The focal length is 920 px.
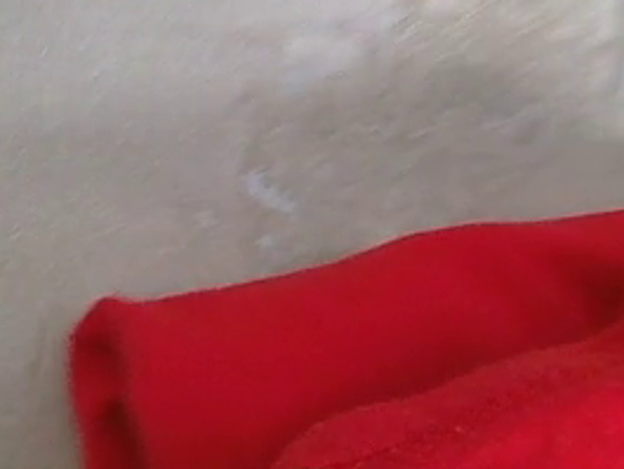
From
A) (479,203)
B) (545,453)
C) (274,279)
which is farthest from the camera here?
(479,203)

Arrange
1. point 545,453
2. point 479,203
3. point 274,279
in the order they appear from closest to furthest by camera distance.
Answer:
point 545,453
point 274,279
point 479,203

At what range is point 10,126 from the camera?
14.2 centimetres

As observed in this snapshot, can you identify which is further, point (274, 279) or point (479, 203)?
point (479, 203)

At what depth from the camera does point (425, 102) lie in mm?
180

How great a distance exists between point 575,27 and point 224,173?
92 millimetres

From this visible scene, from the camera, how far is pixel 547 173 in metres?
0.192

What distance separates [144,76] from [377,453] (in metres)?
0.074

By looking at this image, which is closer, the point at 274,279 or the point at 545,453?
the point at 545,453

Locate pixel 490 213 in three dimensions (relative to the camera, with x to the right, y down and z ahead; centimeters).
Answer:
(3.5, -0.4, 18.4)

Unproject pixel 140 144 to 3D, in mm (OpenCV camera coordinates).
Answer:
(-29, -15, 151)

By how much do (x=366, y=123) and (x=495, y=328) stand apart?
0.146 ft

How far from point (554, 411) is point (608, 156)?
8.6 cm

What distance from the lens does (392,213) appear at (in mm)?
173

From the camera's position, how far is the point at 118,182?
0.149 m

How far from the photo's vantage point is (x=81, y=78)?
0.487 feet

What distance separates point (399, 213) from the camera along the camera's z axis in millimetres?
174

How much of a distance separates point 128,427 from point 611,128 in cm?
12.4

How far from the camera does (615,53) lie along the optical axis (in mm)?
207

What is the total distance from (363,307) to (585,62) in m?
0.088

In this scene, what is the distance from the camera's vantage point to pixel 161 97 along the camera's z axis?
0.507ft

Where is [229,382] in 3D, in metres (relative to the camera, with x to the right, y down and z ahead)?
(-0.012, 0.022, 0.136)
